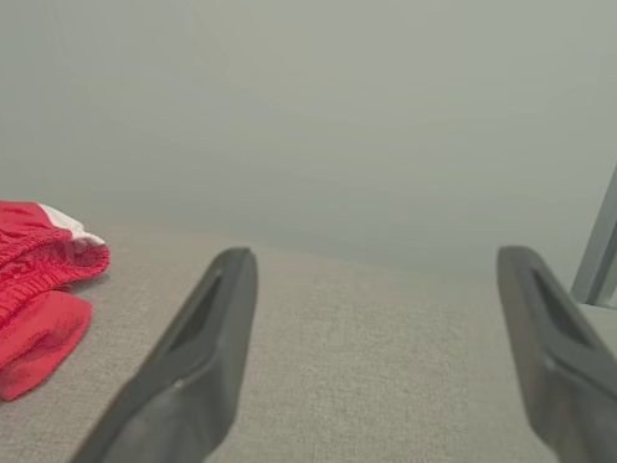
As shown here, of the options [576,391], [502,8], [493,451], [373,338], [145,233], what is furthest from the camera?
[502,8]

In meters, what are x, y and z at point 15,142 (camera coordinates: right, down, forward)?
(-0.368, -0.113, 0.819)

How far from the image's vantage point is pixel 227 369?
86 mm

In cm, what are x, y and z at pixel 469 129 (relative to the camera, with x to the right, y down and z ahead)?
(20.1, -12.7, 74.3)

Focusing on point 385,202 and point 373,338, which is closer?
point 373,338

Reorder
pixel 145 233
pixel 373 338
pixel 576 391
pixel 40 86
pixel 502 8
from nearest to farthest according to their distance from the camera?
1. pixel 576 391
2. pixel 373 338
3. pixel 145 233
4. pixel 502 8
5. pixel 40 86

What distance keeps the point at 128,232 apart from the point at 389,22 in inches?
15.47

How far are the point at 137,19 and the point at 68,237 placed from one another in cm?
41.6

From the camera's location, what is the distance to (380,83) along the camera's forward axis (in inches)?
28.92

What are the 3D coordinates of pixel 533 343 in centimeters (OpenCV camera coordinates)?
(3.1, 1.5, 8.0)

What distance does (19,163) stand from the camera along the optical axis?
32.65 inches

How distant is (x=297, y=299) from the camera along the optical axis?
434 mm

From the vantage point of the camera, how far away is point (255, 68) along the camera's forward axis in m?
0.746

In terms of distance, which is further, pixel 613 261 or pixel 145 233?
pixel 613 261

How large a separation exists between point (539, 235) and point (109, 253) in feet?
1.812

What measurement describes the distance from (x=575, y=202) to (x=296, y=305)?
50.0 centimetres

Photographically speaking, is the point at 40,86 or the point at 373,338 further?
the point at 40,86

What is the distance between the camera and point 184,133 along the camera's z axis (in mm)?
787

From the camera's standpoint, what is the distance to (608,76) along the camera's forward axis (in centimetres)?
70.0

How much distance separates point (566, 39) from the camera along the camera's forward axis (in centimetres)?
69.0

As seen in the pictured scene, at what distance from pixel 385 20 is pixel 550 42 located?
198mm

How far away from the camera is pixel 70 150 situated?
32.04 inches

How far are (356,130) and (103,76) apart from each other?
12.31 inches
